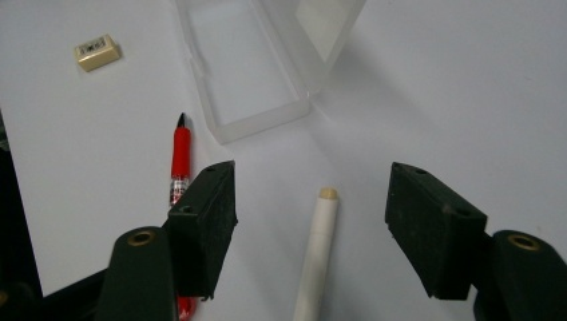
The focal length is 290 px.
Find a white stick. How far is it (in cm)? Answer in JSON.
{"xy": [317, 257], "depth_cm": 15.7}
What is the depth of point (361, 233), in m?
0.169
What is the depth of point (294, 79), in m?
0.229
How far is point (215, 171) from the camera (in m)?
0.094
